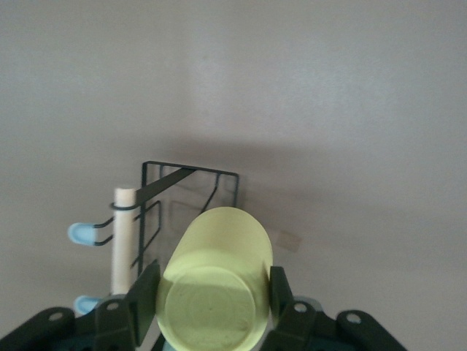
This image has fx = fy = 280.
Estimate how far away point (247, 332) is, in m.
0.129
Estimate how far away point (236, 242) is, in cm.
15.1
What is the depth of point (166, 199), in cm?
39.4
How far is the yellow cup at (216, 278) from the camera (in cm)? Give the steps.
Physical span ~ 5.3 cm
Edges: (161, 278), (269, 278)
Span in the image = 269 - 161 = 108 px
Depth = focal length * physical span / span in the image = 280 * 5.3 / 108 = 13.7 cm
